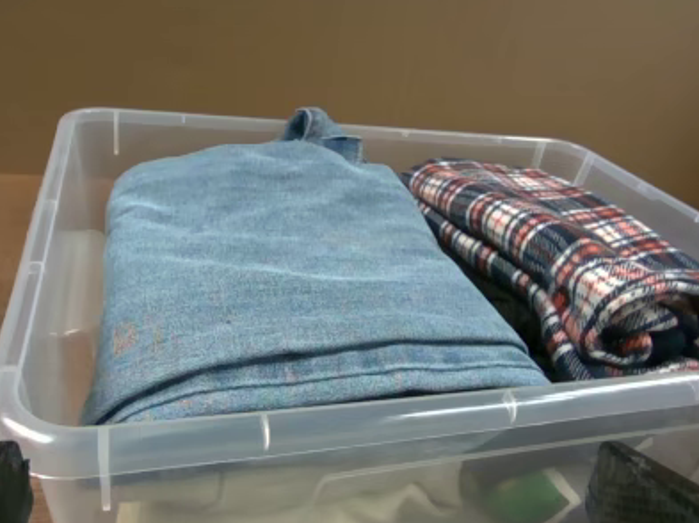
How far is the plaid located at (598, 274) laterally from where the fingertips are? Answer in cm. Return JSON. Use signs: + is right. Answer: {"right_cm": 13}
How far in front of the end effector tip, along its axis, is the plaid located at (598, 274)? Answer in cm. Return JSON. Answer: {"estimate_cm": 16}
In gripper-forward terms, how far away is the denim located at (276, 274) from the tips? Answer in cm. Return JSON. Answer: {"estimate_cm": 15}
